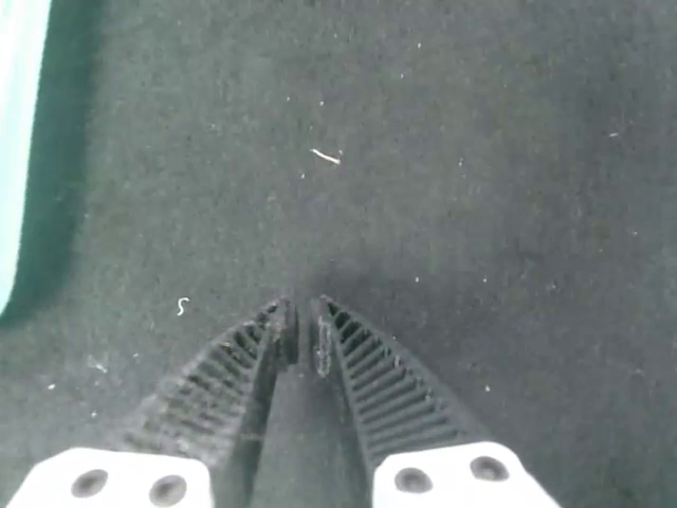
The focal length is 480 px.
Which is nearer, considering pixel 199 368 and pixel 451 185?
pixel 199 368

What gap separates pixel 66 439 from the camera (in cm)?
16.0

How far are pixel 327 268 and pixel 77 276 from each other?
8.5 centimetres

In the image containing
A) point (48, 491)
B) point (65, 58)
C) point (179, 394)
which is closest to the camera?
point (48, 491)

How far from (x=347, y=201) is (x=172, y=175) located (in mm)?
62

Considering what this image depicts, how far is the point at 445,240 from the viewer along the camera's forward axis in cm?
17.2

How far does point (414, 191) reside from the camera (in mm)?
172

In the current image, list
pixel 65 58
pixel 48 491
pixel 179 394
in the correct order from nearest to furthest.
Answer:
1. pixel 48 491
2. pixel 179 394
3. pixel 65 58

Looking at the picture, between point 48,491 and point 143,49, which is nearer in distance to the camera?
point 48,491

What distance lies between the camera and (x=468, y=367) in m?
0.170

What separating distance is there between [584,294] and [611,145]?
5.6 cm

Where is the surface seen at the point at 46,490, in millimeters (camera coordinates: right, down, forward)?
(-45, 35, 71)

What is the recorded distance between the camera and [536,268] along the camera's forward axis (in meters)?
0.173

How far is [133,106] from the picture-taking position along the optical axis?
16.8cm

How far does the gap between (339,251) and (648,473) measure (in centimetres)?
13.7

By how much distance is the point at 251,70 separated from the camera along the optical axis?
0.560ft

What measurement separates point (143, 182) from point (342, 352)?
10.0cm

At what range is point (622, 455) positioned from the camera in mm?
171

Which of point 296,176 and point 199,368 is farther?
point 296,176

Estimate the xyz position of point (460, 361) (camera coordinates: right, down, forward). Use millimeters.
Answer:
(40, 38, 170)

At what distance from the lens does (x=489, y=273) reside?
0.172 metres

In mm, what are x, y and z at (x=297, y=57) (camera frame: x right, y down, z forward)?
(-18, -71, 172)
